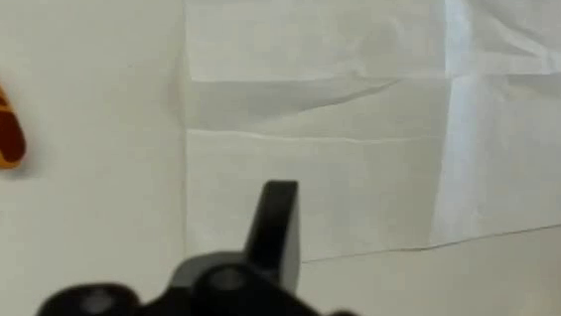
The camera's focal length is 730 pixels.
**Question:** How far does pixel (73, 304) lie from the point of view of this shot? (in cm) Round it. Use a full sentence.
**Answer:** Pixel (73, 304) sits 11 centimeters from the camera.

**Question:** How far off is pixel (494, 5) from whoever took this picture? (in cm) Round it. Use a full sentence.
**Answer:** Relative to the camera, pixel (494, 5) sits at a depth of 33 centimeters.

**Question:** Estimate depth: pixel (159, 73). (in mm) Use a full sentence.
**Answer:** Along the camera's viewing axis, pixel (159, 73) is 281 millimeters out.

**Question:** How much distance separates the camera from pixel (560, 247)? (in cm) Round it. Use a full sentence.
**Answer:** From where the picture was taken, pixel (560, 247) is about 37 centimeters away.

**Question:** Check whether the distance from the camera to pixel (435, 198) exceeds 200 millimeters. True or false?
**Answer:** true

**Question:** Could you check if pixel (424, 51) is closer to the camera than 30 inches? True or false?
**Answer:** true

